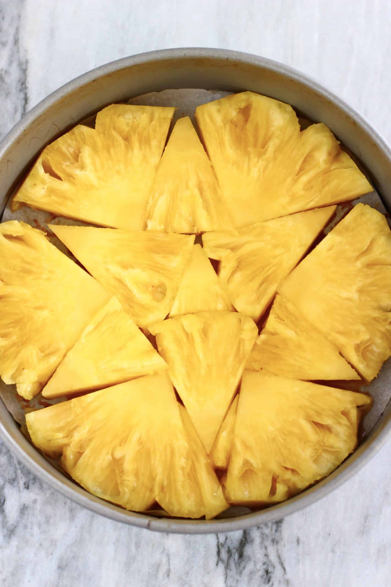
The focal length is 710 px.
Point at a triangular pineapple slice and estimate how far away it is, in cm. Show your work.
Pixel: (131, 448)
Endpoints: (31, 412), (226, 504)
Size in the image = sqrt((226 - 31)^2 + (504 - 412)^2) = 216 px
True size: about 10.5 cm
Distance = focal length * true size / size in the image = 710 * 10.5 / 216 = 34.5 cm
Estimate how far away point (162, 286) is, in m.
0.357
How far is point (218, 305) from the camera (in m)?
0.354
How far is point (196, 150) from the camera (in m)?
0.359
